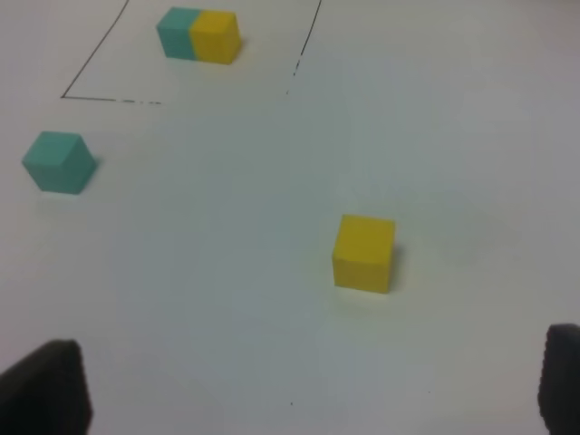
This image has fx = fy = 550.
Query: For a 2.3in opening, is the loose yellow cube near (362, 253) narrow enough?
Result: yes
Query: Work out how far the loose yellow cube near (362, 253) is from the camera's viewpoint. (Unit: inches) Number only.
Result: 15.2
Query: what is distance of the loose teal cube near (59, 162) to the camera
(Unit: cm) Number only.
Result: 47.2
